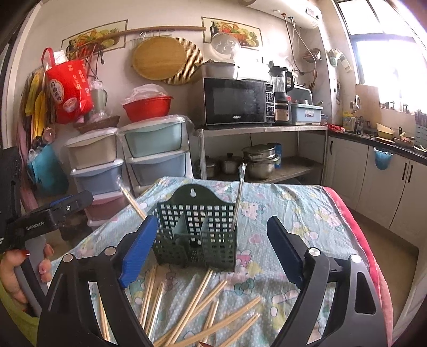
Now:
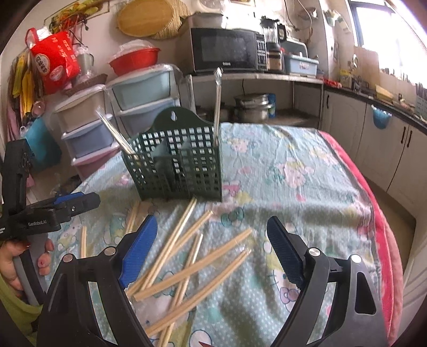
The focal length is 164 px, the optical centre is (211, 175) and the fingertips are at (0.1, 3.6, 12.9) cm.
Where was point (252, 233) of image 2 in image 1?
[261, 300]
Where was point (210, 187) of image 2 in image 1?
[225, 260]
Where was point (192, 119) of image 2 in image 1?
[210, 197]
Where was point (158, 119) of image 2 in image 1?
[177, 193]
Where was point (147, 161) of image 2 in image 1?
[166, 234]
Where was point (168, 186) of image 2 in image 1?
[186, 256]
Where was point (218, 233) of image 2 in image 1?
[232, 300]
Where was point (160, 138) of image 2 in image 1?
[179, 211]
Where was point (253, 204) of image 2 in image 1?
[263, 275]
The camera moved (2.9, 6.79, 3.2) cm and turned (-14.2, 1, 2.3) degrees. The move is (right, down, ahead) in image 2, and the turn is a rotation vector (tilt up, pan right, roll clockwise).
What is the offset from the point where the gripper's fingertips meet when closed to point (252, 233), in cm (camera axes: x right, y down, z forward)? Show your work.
Same point in image 1: (261, 300)
Lens distortion: too large to triangulate
Depth ≈ 23.1 cm
Right of the camera ≈ 6.1 cm
Down from the camera ≈ 8.7 cm
From the fingertips = (right, down, depth) - fingertips = (6.1, 8.7, 23.1) - (0.1, 3.6, 12.9) = (6.0, 5.1, 10.2) cm
Between the fingers? no
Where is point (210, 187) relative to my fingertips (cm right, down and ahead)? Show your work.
Same point in image 1: (225, 260)
Lens distortion: too large to triangulate
Depth ≈ 28.7 cm
Right of the camera = (x - centre x) * depth / focal length = (210 - 211) * 28.7 / 164 = -0.2 cm
Down from the camera = (y - centre y) * depth / focal length = (187 - 175) * 28.7 / 164 = 2.1 cm
From the fingertips = (right, down, depth) - fingertips = (-0.2, 2.1, 28.7) - (0.1, 3.6, 12.9) = (-0.3, -1.5, 15.8) cm
Between the fingers? no
